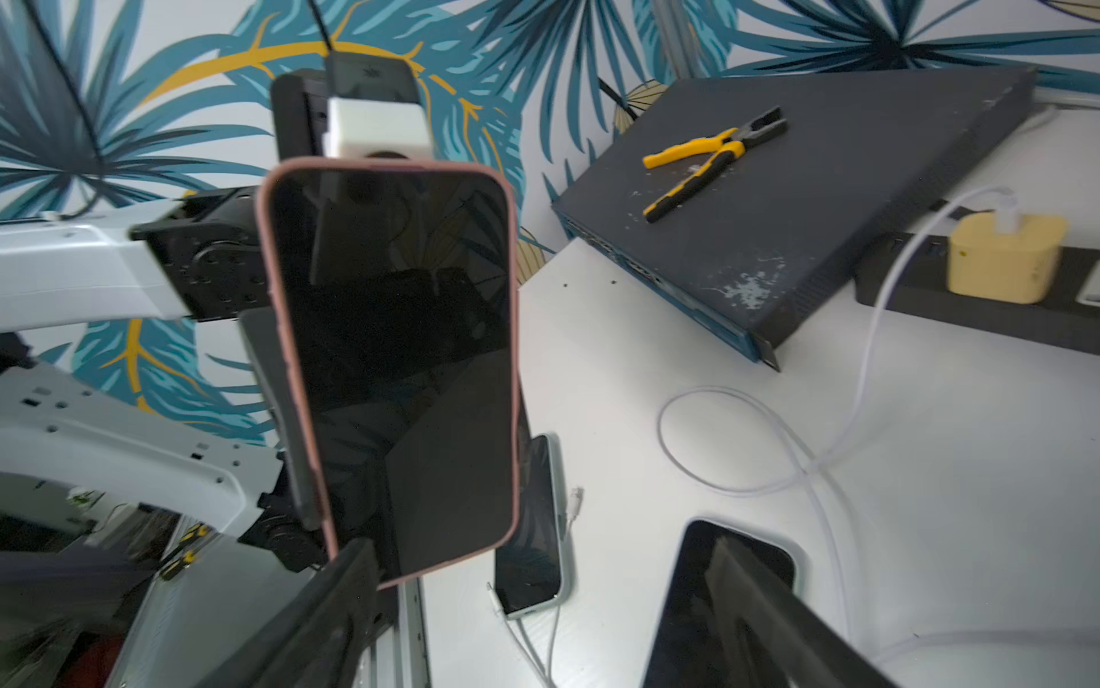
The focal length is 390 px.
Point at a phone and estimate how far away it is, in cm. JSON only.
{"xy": [387, 239], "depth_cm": 11.5}
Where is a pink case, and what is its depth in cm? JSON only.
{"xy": [299, 163], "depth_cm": 10.2}
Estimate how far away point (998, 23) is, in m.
0.369
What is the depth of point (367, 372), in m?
0.124
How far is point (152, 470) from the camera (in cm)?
28.2
